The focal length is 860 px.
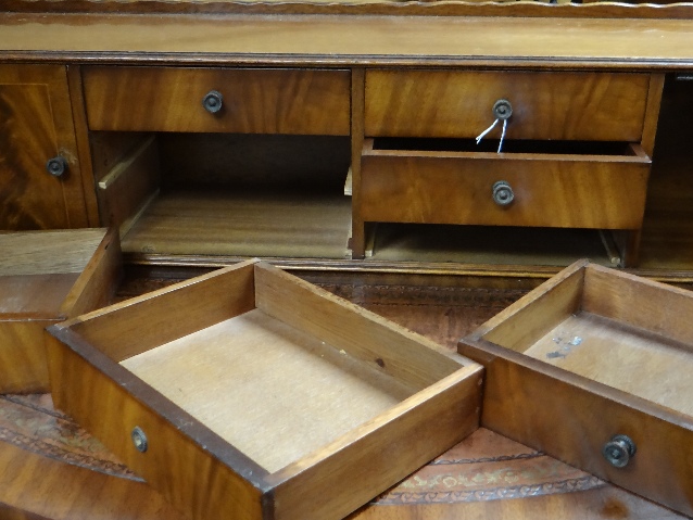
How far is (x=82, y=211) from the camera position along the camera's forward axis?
1.02m

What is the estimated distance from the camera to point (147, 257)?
104cm

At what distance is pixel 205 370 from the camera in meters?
0.84

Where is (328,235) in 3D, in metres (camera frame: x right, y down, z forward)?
(-0.02, -0.03, 1.11)

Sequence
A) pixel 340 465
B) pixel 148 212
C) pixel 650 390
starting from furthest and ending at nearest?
1. pixel 148 212
2. pixel 650 390
3. pixel 340 465

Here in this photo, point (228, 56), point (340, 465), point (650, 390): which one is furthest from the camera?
point (228, 56)

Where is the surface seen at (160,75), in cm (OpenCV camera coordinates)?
(-21, -21, 96)

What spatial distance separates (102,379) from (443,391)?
0.93 feet

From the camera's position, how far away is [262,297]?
938 millimetres

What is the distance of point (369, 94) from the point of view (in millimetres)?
947

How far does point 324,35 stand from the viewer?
108 centimetres

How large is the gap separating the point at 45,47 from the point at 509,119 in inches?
21.2

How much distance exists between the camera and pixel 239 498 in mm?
607

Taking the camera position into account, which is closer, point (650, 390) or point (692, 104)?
point (650, 390)

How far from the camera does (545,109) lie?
942 mm

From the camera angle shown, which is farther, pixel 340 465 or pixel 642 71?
pixel 642 71

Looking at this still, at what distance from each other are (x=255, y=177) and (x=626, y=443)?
0.79 meters

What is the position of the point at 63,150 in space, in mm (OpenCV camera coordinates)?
(-324, -126, 989)

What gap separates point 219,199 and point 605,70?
58 cm

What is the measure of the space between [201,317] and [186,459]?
0.27 metres

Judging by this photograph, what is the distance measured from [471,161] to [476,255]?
137 mm

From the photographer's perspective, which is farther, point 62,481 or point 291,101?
point 291,101

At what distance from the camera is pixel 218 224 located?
1159mm
